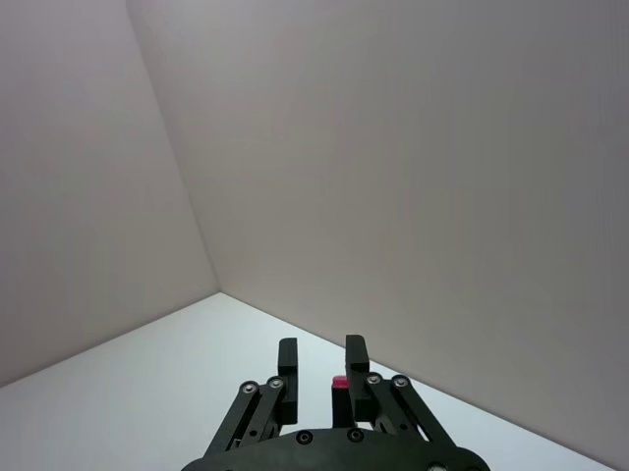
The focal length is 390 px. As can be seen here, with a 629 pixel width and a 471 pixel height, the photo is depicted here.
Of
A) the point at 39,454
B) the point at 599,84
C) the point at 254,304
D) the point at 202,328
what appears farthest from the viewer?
the point at 254,304

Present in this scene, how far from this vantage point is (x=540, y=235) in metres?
0.281

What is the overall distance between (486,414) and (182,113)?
0.682 meters

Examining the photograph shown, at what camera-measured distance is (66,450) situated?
1.665ft

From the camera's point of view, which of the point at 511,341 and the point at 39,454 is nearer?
the point at 511,341

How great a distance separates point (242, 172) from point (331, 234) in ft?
0.694

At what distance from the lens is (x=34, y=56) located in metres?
0.636

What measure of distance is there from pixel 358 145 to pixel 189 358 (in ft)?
1.456

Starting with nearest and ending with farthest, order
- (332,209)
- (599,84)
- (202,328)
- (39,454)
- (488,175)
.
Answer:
(599,84), (488,175), (332,209), (39,454), (202,328)

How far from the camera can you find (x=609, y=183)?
0.773 ft

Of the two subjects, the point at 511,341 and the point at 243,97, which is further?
the point at 243,97

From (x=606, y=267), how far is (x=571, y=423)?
0.484 feet

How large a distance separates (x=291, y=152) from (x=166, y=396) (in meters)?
0.385

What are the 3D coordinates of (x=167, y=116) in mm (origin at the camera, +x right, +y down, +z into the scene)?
(-296, -248, 795)

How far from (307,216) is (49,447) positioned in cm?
47.5

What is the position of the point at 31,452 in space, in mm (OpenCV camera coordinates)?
(-383, 298, 528)

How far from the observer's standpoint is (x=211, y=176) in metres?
0.726

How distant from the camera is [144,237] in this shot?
785 mm

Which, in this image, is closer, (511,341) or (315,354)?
(511,341)

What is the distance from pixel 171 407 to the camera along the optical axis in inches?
20.59

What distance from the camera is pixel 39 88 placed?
0.647 m

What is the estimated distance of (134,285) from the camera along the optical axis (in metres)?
0.789

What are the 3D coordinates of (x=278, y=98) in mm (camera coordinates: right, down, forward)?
(-40, -170, 477)
